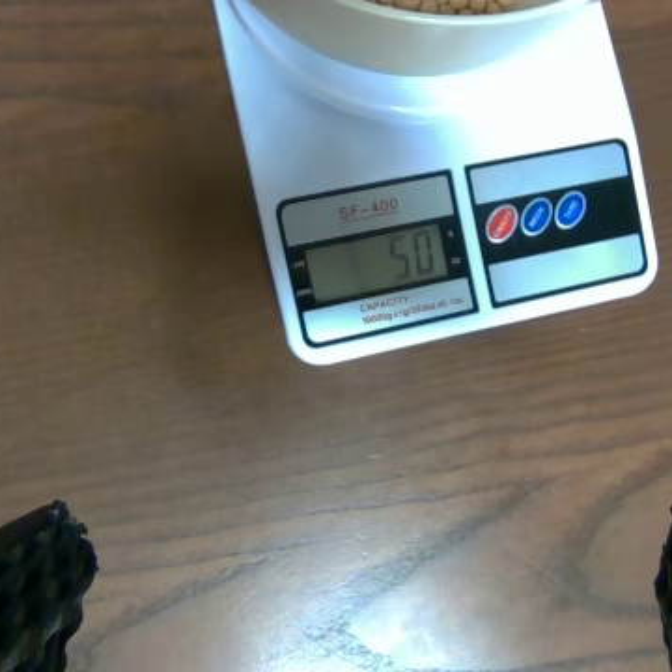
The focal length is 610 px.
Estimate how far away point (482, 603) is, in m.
0.238
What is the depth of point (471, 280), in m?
0.231
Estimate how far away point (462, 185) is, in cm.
23.0
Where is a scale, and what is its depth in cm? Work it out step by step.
Pixel: (336, 112)
Edge pixels: (254, 186), (628, 105)
Size in the image = √((628 - 254)² + (186 - 105)²) = 383 px
Real size ≈ 15.0 cm
Distance = focal length · real size / size in the image = 610 · 15.0 / 383 = 23.9 cm
